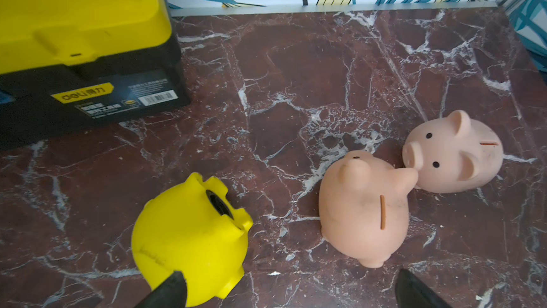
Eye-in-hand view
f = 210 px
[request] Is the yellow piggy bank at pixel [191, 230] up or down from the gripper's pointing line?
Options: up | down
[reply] down
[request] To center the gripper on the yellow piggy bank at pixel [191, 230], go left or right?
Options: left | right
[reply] left
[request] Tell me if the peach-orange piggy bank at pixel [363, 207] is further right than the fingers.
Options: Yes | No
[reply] Yes
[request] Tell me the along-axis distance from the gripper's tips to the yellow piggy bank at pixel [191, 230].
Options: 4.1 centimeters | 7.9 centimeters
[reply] 7.9 centimeters
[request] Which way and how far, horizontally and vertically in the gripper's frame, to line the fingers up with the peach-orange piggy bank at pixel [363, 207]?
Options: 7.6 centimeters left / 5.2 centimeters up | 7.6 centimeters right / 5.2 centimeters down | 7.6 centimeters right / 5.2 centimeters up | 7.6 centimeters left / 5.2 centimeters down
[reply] 7.6 centimeters right / 5.2 centimeters down
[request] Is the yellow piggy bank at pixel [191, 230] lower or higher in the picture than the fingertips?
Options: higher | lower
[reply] higher
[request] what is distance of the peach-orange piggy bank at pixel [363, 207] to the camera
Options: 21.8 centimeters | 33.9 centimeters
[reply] 21.8 centimeters
